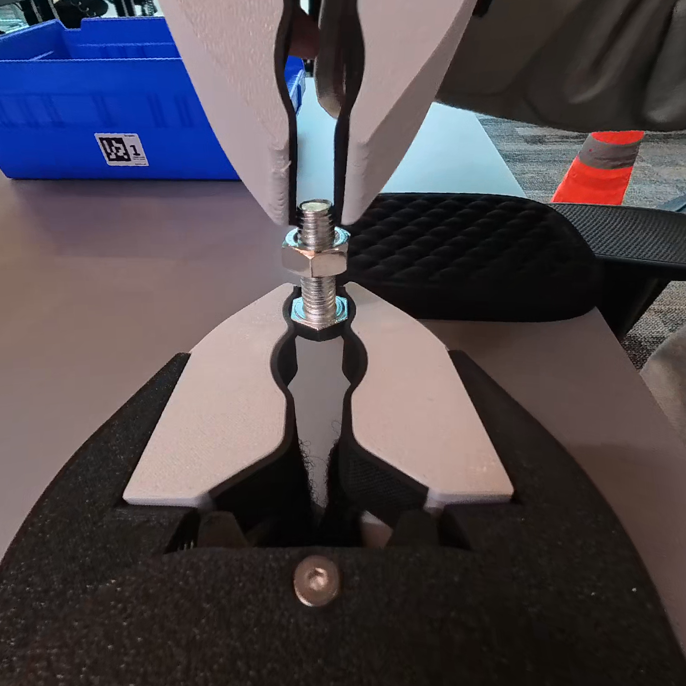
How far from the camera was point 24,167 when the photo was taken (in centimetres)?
33.7

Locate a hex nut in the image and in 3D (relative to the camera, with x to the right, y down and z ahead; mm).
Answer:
(315, 258), at (-7, -21, 91)

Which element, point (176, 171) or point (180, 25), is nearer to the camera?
point (180, 25)

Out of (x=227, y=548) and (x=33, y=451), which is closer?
(x=227, y=548)

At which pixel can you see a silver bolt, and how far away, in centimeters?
[315, 287], 10.0 centimeters

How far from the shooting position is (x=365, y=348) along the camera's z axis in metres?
0.096

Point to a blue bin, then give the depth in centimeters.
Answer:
(83, 104), 28.9 centimeters

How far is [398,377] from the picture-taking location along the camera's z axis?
89 millimetres

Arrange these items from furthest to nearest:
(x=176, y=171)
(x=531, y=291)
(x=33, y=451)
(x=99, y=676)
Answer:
(x=176, y=171), (x=531, y=291), (x=33, y=451), (x=99, y=676)

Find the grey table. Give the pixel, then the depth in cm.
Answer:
(58,302), 24.0 cm

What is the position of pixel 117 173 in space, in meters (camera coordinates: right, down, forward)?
(-0.217, -0.165, 0.342)

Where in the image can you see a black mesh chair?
(479, 252)

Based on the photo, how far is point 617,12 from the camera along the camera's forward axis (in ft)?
0.628

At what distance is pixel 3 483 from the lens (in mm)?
165

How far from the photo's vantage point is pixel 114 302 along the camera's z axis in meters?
0.240

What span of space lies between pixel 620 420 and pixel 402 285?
0.124 metres

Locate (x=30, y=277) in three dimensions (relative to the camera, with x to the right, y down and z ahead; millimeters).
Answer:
(-223, -48, 255)

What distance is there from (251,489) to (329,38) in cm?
12.1

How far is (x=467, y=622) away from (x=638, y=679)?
0.020 m

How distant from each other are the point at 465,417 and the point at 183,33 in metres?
0.094

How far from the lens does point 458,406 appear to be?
8.3cm

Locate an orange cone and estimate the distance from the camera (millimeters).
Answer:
(598, 168), 1031 millimeters

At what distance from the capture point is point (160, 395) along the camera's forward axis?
82 millimetres
